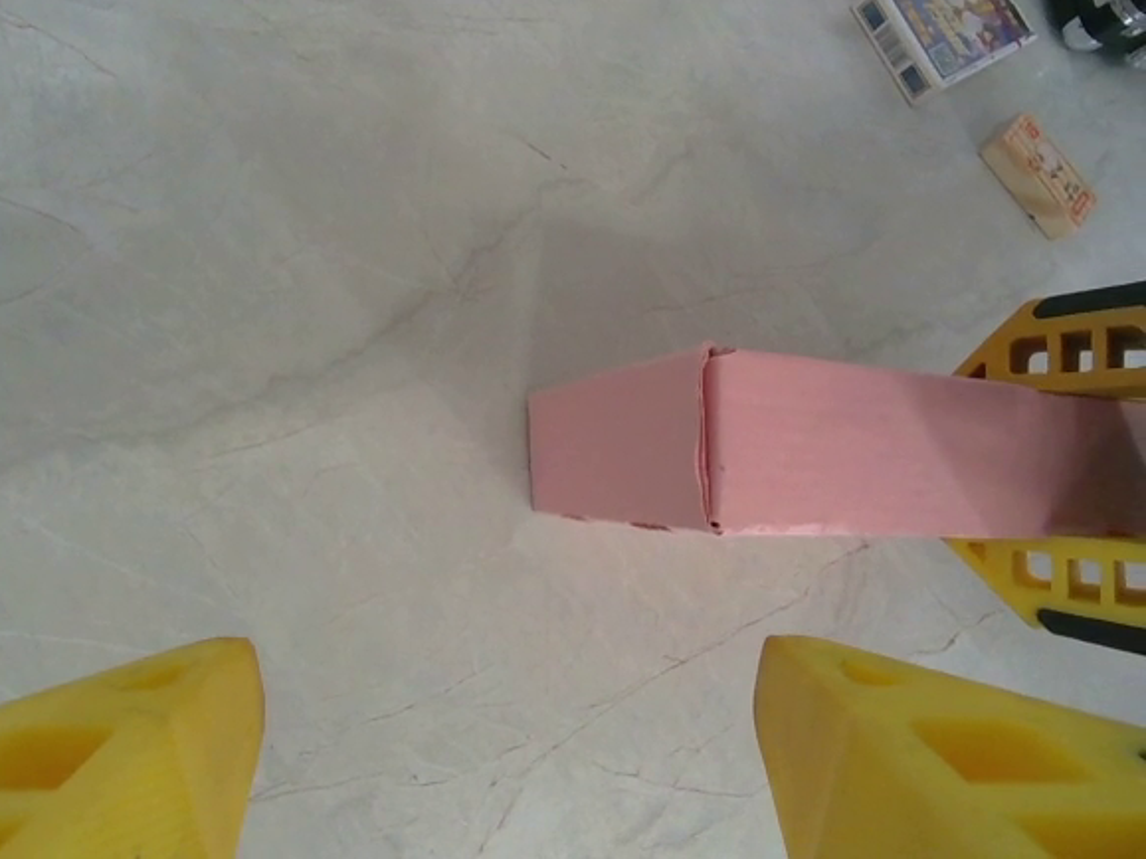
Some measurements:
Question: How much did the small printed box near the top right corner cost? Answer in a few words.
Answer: Can't tell from the photo.

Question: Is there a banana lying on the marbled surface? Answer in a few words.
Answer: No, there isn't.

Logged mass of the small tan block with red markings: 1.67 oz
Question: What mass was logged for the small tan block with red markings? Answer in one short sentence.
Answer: The logged mass of the block is 1.67 oz.

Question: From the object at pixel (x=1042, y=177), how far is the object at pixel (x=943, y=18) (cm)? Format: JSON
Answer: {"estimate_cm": 9.2}

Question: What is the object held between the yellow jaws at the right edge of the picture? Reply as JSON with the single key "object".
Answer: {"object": "pink box"}

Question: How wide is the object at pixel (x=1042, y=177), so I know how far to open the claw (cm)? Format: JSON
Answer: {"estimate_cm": 3.2}

